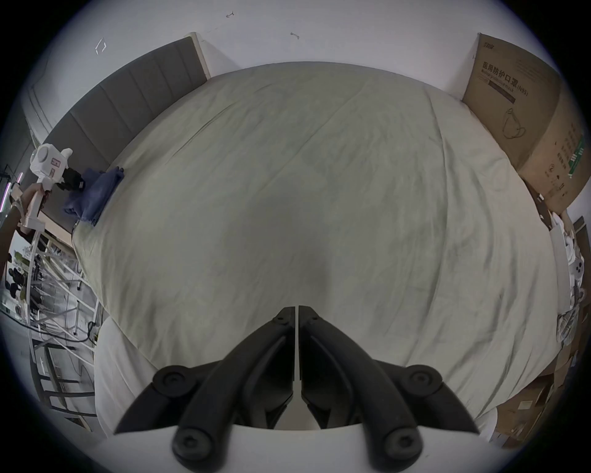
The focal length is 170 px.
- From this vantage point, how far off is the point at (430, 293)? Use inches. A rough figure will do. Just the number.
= 5
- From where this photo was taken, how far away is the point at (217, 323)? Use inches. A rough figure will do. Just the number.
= 6
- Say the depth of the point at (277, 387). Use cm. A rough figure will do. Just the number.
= 6
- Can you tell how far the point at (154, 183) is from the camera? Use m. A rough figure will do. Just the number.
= 0.25
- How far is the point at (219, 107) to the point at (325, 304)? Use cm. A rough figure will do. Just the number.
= 51
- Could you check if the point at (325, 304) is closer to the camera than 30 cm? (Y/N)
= Y.
